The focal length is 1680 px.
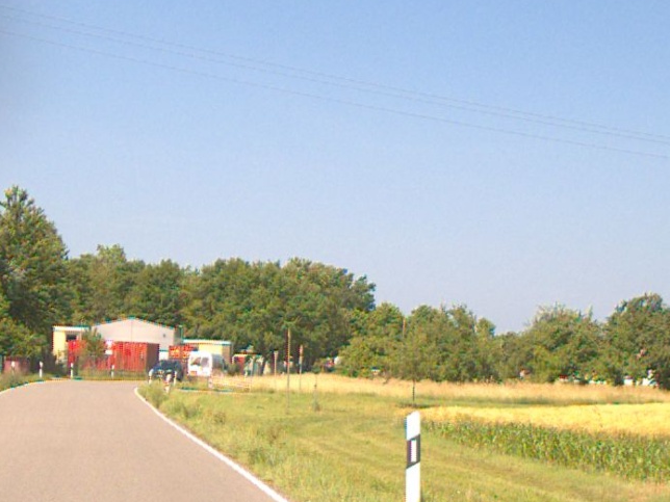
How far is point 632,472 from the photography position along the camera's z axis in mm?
36307

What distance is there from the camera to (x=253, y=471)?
80.1ft

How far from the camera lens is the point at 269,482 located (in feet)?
73.2

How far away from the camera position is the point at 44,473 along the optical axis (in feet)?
76.8

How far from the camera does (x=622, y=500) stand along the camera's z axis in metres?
30.7

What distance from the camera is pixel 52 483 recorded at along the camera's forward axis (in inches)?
841

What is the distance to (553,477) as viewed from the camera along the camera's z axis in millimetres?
36352
